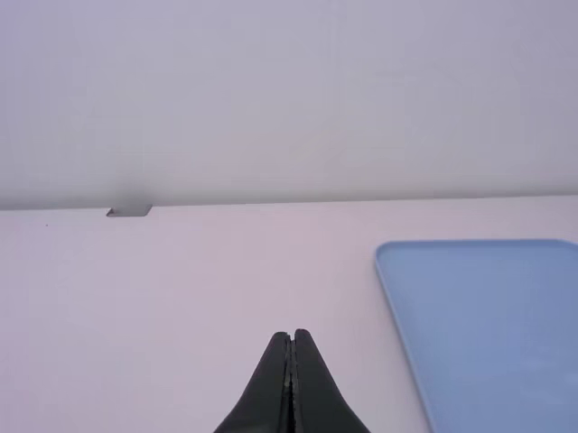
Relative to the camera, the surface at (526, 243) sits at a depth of 0.463 m.
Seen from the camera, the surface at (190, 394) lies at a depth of 0.293 m.
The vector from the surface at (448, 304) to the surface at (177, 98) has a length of 0.454 m.
